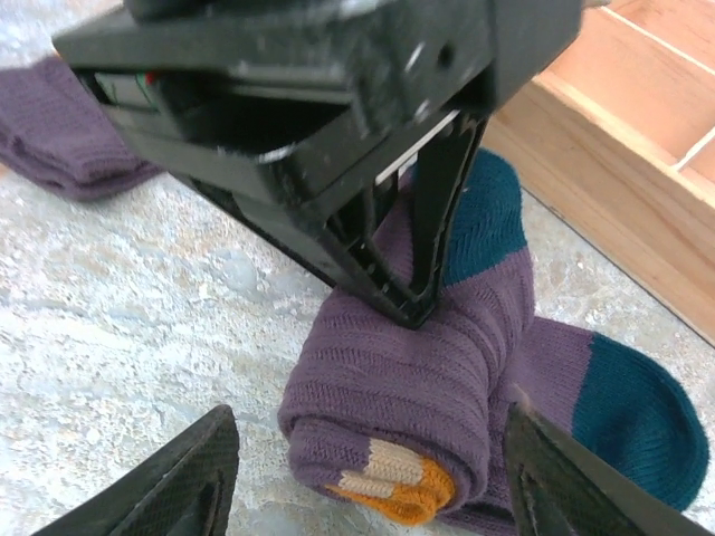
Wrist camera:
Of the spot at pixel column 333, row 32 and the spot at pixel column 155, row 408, the spot at pixel column 155, row 408 is lower.
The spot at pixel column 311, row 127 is 11 cm above the table.
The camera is 15 cm above the table.
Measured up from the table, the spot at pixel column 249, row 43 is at 12 cm.
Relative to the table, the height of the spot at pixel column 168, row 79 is 10 cm.
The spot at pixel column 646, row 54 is 4 cm above the table.
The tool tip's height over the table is 5 cm.
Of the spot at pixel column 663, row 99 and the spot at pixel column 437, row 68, the spot at pixel column 663, row 99 is lower.
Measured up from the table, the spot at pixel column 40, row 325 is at 0 cm.
